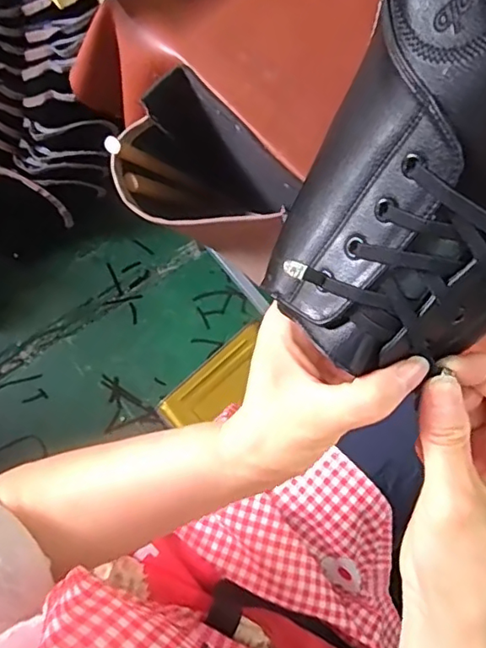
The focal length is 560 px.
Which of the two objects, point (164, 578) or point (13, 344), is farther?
point (13, 344)

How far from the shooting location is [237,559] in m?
0.456

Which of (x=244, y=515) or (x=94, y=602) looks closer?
(x=94, y=602)

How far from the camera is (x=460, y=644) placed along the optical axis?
244 mm

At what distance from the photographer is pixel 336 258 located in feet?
0.781

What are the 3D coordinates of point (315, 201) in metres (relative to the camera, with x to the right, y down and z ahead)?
(0.033, -0.056, 0.249)

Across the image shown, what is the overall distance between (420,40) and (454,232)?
7.2cm

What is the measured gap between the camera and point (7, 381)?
1.190 metres

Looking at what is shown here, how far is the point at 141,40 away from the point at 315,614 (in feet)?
1.872

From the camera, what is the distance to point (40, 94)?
1.026 m

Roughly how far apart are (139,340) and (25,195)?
403 millimetres

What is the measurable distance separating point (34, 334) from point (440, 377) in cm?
110.7

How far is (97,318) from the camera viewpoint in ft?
3.986

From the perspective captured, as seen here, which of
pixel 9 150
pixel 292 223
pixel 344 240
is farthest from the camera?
pixel 9 150

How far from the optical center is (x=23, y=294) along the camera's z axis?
1226 millimetres

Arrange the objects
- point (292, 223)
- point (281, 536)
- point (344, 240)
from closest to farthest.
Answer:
1. point (344, 240)
2. point (292, 223)
3. point (281, 536)

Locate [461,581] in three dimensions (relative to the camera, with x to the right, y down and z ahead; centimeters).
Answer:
(8.9, 10.4, 23.5)

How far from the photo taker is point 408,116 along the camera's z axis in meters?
0.207

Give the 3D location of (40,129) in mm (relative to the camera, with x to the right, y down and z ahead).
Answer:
(-382, -366, 1022)

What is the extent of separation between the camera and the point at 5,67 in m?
1.020

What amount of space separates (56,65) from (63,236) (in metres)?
0.365

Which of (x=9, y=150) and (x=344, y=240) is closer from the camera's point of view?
(x=344, y=240)

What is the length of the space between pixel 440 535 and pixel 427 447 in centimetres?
3.5
